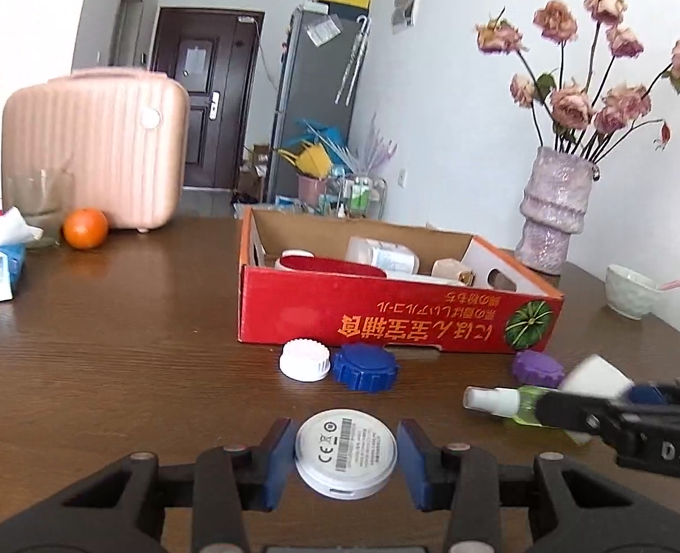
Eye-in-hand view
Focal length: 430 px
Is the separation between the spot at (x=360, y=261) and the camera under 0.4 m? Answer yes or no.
No.
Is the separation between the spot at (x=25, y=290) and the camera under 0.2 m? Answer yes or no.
No.
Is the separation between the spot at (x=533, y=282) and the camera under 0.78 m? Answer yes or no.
Yes.
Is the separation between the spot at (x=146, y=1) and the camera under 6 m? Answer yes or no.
Yes.
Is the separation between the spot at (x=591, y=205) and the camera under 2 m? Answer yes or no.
Yes.
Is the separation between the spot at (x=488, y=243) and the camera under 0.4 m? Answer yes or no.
No.
